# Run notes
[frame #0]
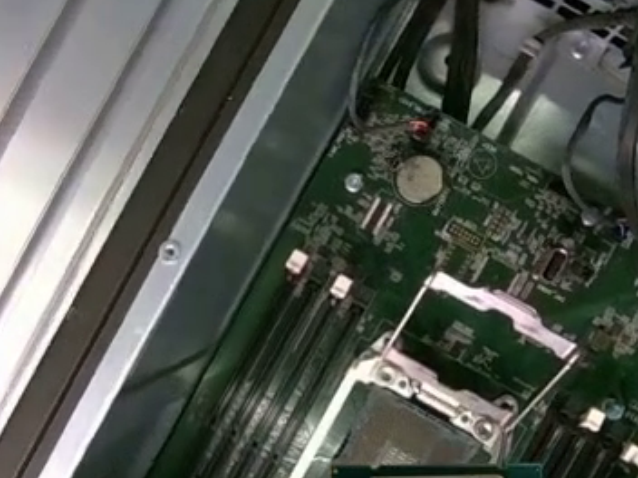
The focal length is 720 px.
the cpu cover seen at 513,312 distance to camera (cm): 25.0
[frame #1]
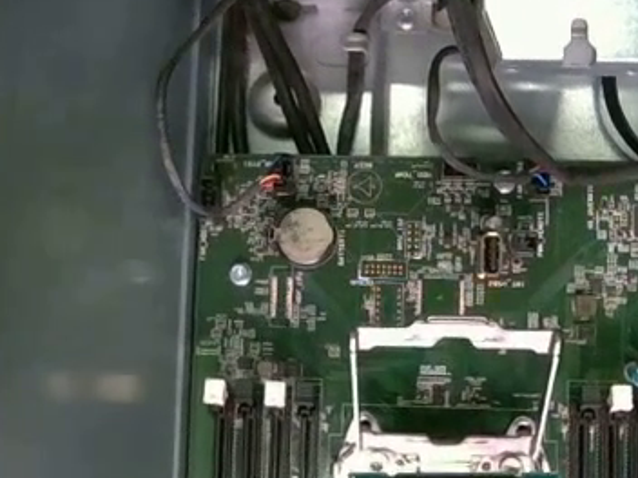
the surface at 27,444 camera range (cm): 15.9
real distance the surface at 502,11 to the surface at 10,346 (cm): 13.7
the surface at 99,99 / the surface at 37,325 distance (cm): 6.2
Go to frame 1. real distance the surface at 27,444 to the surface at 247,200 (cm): 11.3
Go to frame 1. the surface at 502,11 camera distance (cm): 17.6
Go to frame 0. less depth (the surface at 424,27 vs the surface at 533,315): surface at 533,315
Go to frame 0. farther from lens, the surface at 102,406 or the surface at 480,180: surface at 480,180
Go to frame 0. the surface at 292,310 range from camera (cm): 30.5
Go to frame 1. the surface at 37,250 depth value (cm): 16.2
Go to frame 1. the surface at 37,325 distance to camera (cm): 16.2
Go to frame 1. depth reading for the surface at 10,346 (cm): 15.2
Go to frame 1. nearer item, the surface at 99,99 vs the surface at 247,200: surface at 99,99
